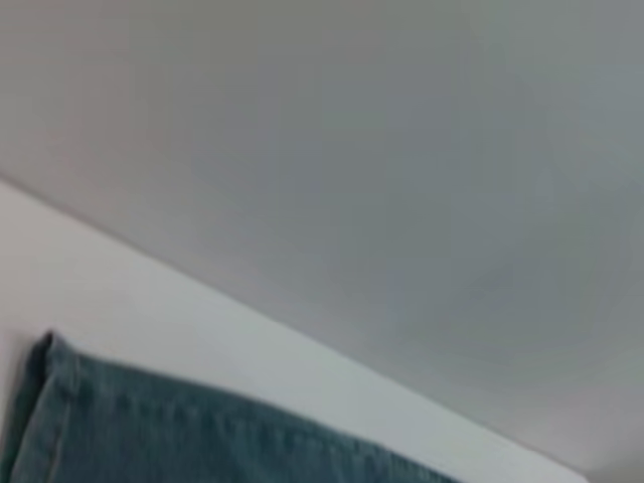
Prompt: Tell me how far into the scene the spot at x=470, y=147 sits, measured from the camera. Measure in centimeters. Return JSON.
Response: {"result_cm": 37.7}

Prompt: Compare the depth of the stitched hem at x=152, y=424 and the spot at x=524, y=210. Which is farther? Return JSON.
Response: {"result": "spot at x=524, y=210"}

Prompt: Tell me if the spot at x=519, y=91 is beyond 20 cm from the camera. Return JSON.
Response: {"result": true}

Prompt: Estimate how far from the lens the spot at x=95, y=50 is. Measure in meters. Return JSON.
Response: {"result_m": 0.307}

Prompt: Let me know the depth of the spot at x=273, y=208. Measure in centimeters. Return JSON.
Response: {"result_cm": 38.8}

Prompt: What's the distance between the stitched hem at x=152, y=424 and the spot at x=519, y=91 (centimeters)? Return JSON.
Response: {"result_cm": 27.0}

